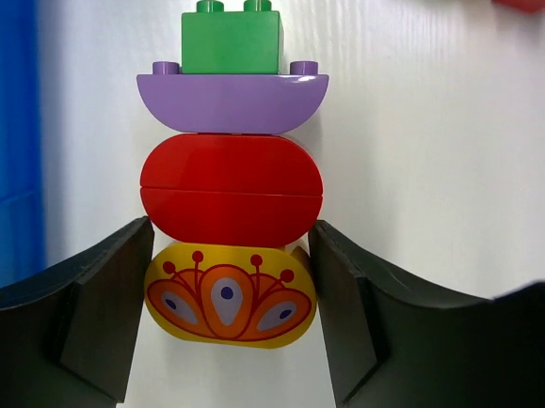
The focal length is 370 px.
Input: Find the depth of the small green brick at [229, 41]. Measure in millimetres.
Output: 115 mm.
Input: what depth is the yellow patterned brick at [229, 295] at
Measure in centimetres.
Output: 12.8 cm.
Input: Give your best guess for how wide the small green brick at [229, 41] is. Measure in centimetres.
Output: 1.9 cm.
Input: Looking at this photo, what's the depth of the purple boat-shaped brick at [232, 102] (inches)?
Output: 4.6 in.
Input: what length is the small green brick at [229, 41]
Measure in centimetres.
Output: 3.2 cm.
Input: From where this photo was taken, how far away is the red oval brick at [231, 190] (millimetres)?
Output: 122 mm.
